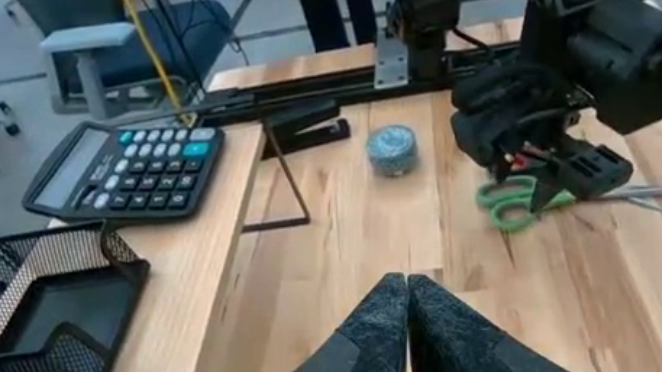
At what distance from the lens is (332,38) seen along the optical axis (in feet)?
3.41

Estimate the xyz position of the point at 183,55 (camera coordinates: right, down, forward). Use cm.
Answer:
(-38.7, -34.3, 129.2)

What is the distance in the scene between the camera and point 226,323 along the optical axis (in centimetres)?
49.9

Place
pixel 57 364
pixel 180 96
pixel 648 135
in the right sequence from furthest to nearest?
pixel 180 96 > pixel 648 135 > pixel 57 364

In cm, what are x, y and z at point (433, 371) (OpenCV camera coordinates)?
(1.8, 3.2, 7.7)

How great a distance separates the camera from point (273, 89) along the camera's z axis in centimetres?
79.7

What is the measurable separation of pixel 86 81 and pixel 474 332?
161.6 cm

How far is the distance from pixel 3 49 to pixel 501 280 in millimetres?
4329

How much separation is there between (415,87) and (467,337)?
2.184 ft

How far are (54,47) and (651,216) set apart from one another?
1479 mm

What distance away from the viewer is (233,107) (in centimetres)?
77.5

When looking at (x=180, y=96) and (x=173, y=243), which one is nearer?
(x=173, y=243)

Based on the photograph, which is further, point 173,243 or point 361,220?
point 361,220

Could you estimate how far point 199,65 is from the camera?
1.36 meters

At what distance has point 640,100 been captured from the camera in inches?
11.74

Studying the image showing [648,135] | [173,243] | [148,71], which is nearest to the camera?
[173,243]

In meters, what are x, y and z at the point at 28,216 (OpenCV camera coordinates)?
(-1.320, 0.136, 2.136)

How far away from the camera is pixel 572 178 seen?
36.8 cm

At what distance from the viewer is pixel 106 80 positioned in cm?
150.7

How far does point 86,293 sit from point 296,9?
2.90 m

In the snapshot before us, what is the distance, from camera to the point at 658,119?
1.018 feet

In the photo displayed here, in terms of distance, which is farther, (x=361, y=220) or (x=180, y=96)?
(x=180, y=96)

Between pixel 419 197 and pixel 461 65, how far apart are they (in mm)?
259
